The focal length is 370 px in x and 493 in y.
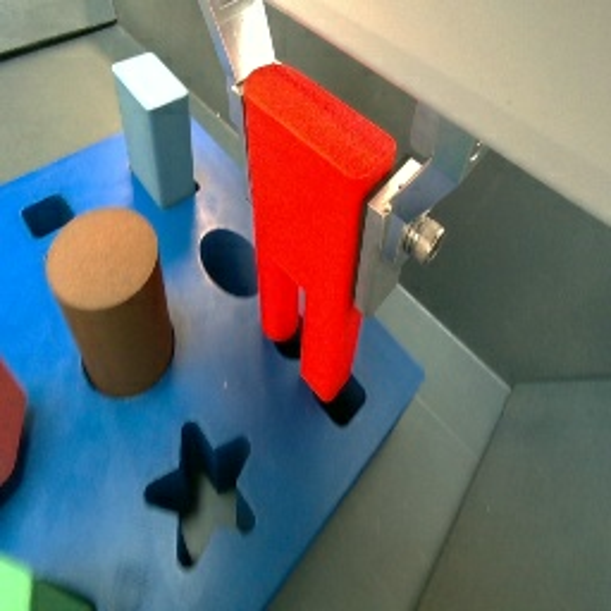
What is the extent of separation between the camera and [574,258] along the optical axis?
0.220 metres

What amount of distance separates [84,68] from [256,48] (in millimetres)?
341

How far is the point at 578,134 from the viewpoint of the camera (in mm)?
60

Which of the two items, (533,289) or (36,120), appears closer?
(533,289)

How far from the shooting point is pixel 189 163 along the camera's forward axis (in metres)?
0.225

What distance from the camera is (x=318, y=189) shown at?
11.2 centimetres

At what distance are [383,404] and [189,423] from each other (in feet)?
0.307

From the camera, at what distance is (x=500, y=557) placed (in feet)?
0.596

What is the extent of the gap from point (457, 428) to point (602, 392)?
8.3 centimetres

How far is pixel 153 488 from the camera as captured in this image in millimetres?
158

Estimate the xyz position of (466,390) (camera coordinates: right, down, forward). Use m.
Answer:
(0.117, 0.044, 0.257)

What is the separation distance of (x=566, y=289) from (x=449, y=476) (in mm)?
112

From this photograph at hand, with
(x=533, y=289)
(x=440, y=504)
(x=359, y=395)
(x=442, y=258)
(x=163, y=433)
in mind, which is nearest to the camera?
(x=163, y=433)

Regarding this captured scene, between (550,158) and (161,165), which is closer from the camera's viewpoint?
(550,158)

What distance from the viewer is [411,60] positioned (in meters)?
0.075

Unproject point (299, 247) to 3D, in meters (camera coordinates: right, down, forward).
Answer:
(0.000, -0.016, 0.133)

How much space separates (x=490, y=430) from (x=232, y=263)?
189mm

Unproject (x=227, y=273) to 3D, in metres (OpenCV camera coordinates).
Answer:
(-0.047, -0.016, 0.250)

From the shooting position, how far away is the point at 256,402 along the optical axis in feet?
0.583

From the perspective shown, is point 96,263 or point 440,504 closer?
point 96,263

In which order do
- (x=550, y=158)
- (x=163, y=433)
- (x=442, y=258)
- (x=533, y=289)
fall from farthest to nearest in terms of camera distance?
(x=442, y=258)
(x=533, y=289)
(x=163, y=433)
(x=550, y=158)

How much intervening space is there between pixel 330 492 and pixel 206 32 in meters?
0.322

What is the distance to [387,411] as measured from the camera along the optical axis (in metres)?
0.185
